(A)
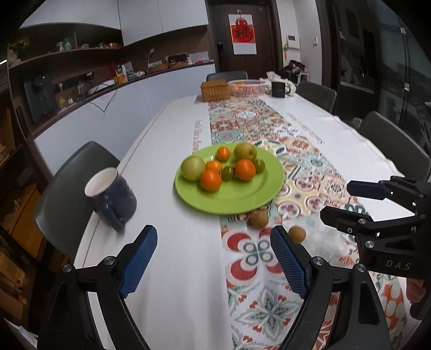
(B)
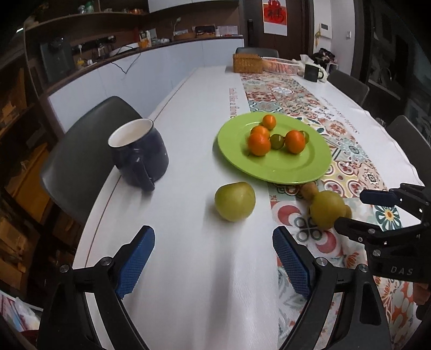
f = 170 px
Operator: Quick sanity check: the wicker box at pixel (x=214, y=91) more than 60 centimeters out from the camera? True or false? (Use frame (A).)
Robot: true
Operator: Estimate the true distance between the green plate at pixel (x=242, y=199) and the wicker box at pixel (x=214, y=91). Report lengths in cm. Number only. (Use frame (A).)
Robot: 76.1
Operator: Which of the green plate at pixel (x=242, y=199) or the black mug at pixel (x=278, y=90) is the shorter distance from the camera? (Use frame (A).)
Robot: green plate
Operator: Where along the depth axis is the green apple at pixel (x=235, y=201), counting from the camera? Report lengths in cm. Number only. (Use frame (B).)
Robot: 17.8
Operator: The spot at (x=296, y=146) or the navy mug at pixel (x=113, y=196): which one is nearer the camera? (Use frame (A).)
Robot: navy mug at pixel (x=113, y=196)
